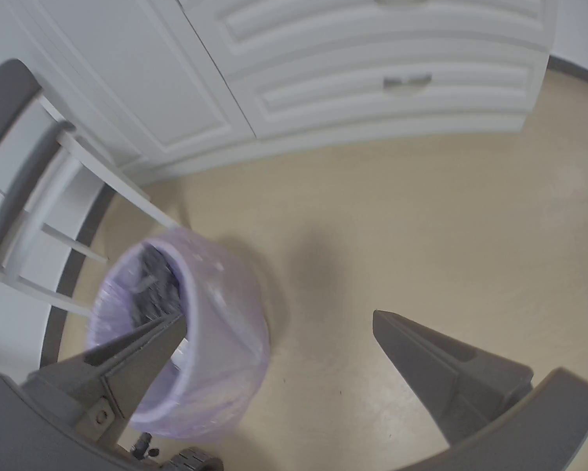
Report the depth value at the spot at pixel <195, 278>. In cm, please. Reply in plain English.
The spot at pixel <195, 278> is at a depth of 19.6 cm.
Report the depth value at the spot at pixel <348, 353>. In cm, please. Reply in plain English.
The spot at pixel <348, 353> is at a depth of 32.6 cm.
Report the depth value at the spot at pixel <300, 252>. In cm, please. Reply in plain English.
The spot at pixel <300, 252> is at a depth of 43.8 cm.
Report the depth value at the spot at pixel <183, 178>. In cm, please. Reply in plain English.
The spot at pixel <183, 178> is at a depth of 71.0 cm.
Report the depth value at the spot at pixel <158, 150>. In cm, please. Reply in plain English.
The spot at pixel <158, 150> is at a depth of 58.1 cm.
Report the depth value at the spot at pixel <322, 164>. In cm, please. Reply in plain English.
The spot at pixel <322, 164> is at a depth of 52.5 cm.
